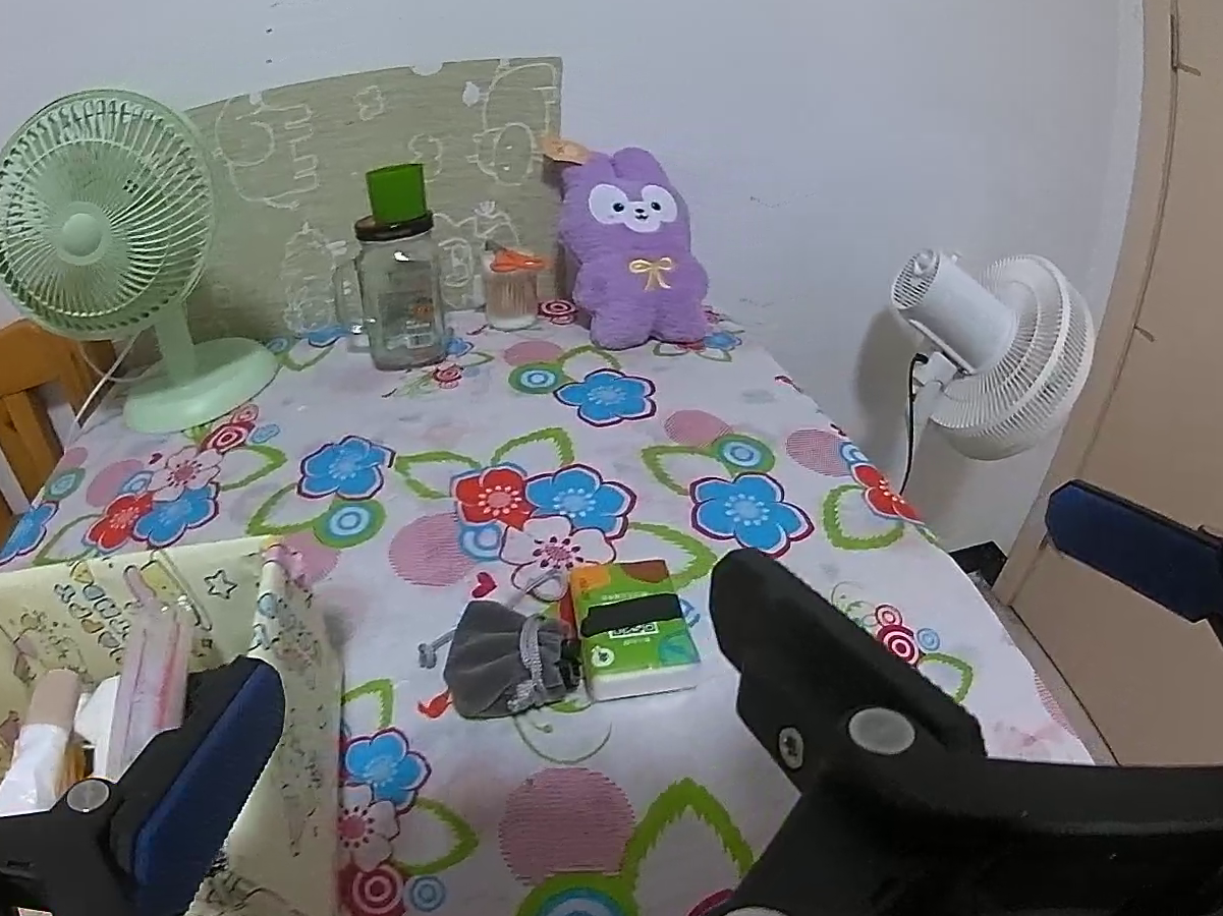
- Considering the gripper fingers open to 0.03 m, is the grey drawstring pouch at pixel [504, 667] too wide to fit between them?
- yes
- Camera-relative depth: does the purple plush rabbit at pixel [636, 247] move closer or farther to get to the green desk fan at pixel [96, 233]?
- closer
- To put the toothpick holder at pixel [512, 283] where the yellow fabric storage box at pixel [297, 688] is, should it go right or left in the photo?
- left
